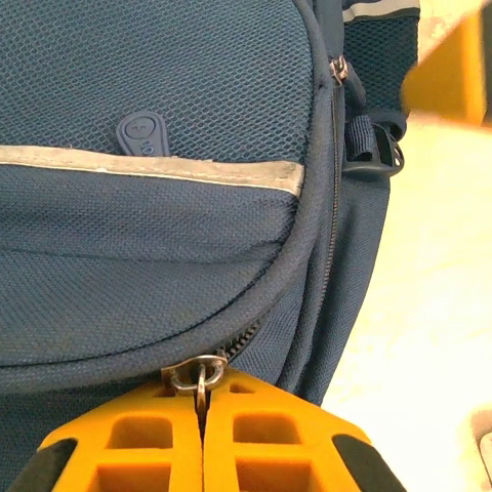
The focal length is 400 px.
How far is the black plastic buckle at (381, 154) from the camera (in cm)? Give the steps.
Physical span ≈ 2.6 cm
Endpoints: (362, 179), (394, 138)
Span in the image = sqrt((394 - 362)^2 + (179 - 138)^2) = 52 px
Depth = focal length * physical span / span in the image = 400 * 2.6 / 52 = 20.0 cm
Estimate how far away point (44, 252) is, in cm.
8.8
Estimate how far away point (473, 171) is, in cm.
28.5
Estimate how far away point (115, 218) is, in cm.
8.7
